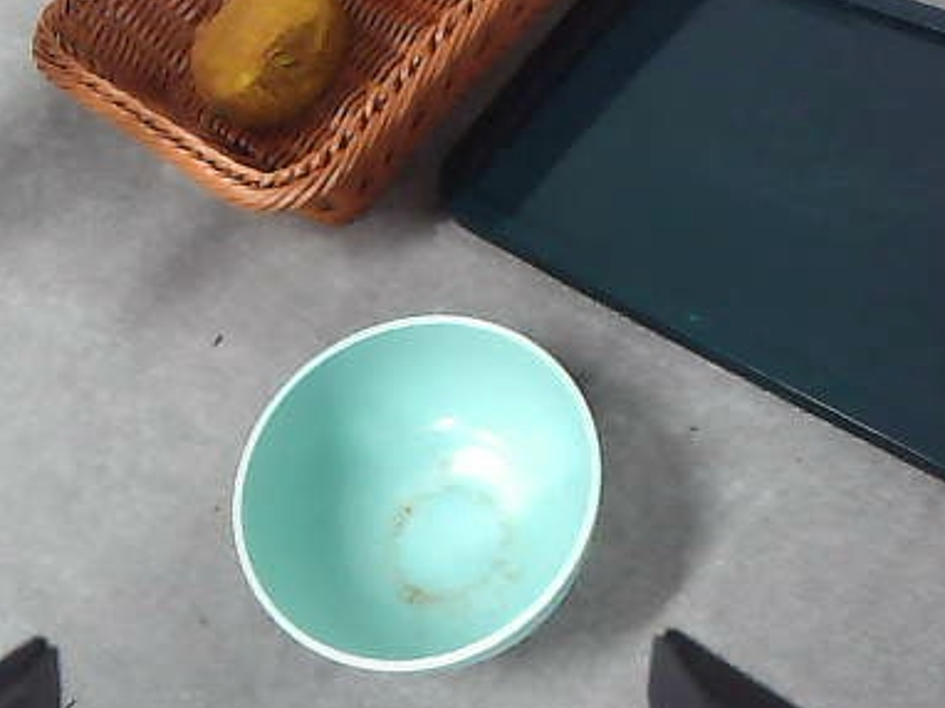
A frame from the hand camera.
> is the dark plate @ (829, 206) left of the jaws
no
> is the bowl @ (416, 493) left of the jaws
no
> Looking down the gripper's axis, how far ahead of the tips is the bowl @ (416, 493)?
26.4 cm
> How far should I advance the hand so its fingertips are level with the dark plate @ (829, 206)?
29.5 cm
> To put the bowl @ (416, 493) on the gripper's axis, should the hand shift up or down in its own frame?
down
